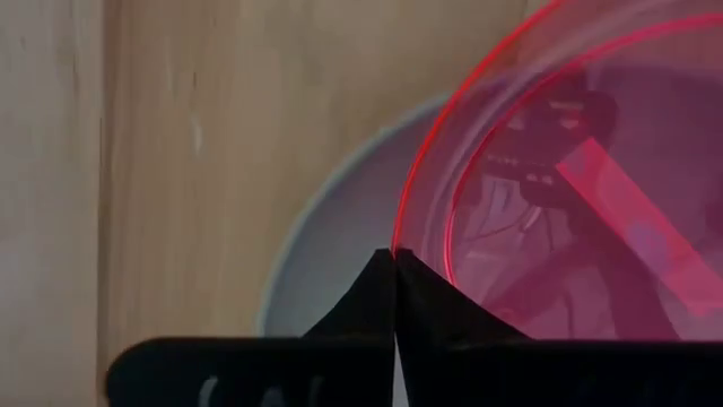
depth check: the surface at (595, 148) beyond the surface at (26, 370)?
No.
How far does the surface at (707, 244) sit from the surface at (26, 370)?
0.274 metres.
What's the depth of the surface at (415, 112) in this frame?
0.129 metres.
